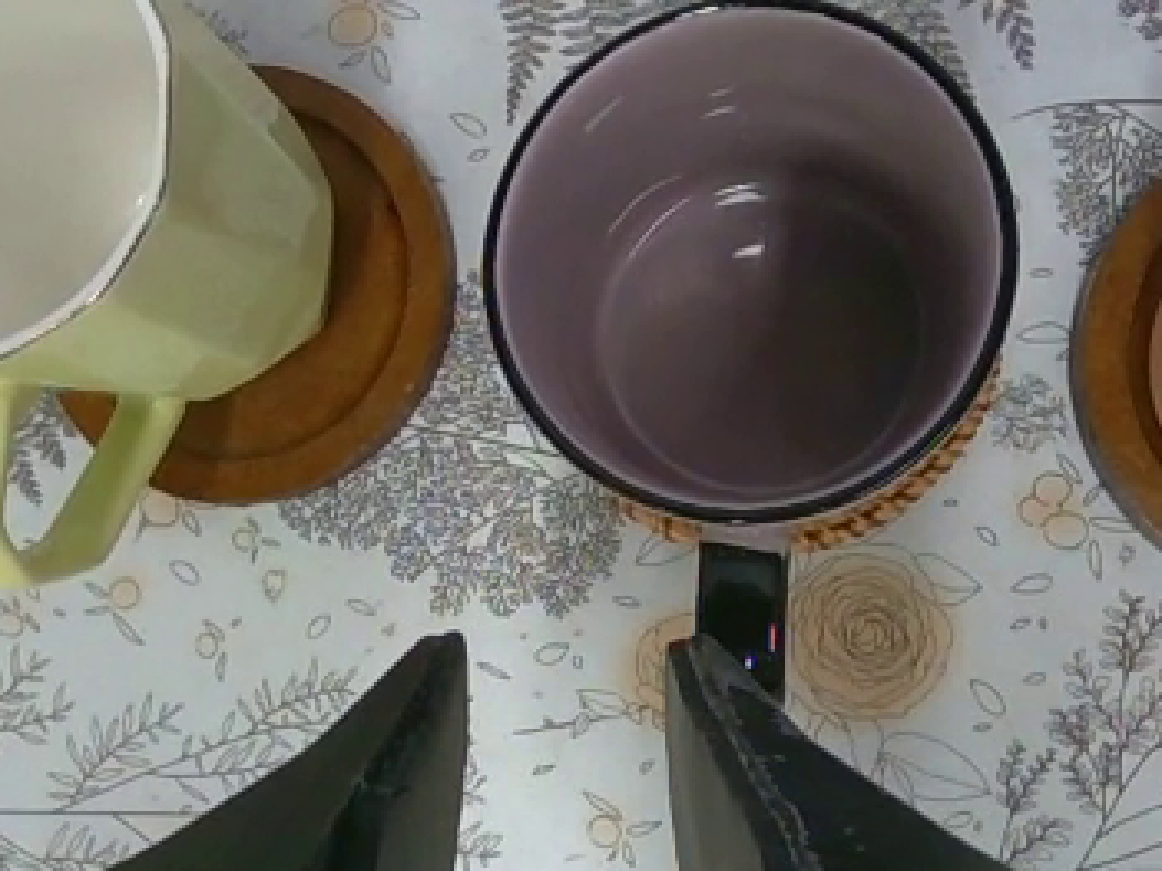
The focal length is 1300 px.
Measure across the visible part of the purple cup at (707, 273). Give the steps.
True size ~ 8.7 cm
Edges: (518, 144), (944, 436)
Size in the image = sqrt((944 - 518)**2 + (436 - 144)**2) = 516 px
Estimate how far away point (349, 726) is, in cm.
11.2
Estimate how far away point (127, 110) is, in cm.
30.3
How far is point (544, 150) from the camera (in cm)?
22.5
